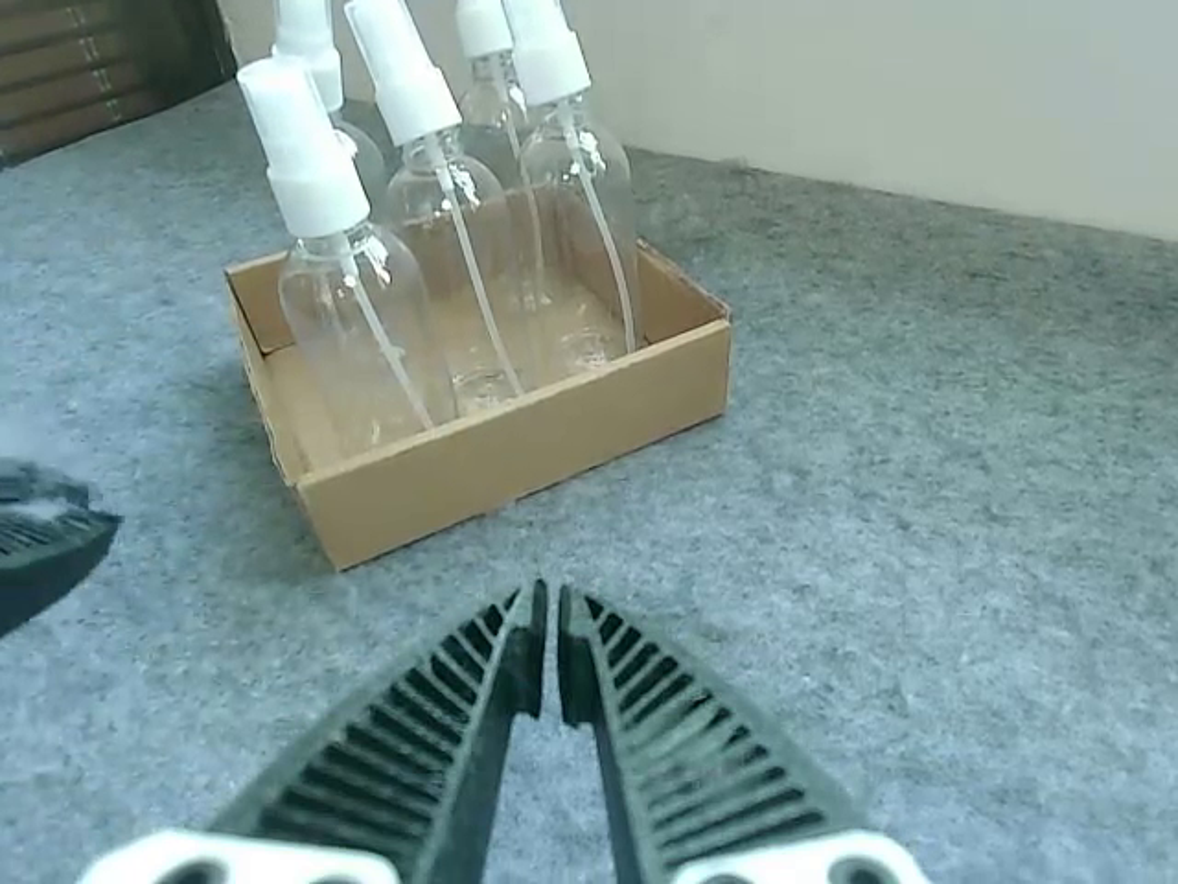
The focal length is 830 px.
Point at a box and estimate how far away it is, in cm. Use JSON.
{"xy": [378, 501], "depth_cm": 25.7}
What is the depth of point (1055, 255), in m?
0.377
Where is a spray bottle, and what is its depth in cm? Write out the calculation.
Position in the image: (575, 164)
Edge pixels: (533, 187), (627, 170)
Apparent size = sqrt((627 - 533)**2 + (187 - 170)**2) = 96 px
Real size ~ 3.3 cm
Depth = focal length * real size / apparent size = 830 * 3.3 / 96 = 28.5 cm
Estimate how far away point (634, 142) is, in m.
0.510
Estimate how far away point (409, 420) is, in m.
0.266
